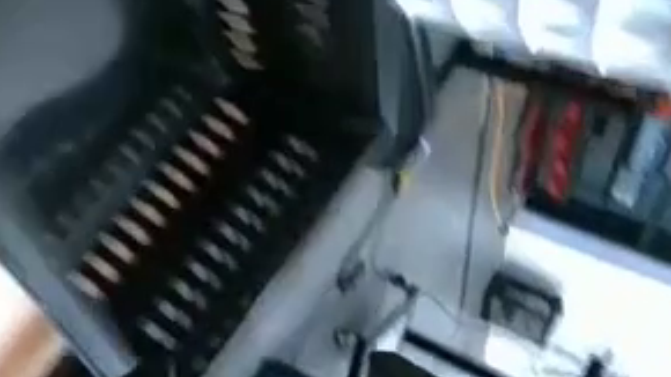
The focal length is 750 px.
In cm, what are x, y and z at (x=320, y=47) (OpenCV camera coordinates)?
(-0.5, -4.0, 22.2)

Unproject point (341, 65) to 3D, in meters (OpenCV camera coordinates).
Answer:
(0.001, -0.035, 0.226)

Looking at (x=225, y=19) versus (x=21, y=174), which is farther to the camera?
(x=225, y=19)

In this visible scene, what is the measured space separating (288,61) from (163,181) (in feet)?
0.172

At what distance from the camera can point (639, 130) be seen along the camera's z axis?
2927mm

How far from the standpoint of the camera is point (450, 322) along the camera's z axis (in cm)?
402.3

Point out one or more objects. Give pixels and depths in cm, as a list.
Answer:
- black basket [123, 114]: 20.2 cm

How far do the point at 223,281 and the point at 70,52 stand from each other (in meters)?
0.090

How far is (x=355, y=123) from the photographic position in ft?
0.821

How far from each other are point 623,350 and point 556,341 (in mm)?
297

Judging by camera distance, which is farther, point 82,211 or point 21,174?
point 82,211

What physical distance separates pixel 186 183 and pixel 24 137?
0.069 m

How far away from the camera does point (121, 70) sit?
194mm

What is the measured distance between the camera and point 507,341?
3.952m

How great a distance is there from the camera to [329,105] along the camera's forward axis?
0.806ft

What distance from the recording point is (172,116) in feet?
0.728

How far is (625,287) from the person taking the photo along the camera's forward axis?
147.74 inches

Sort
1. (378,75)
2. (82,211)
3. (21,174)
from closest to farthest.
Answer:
(21,174) → (82,211) → (378,75)
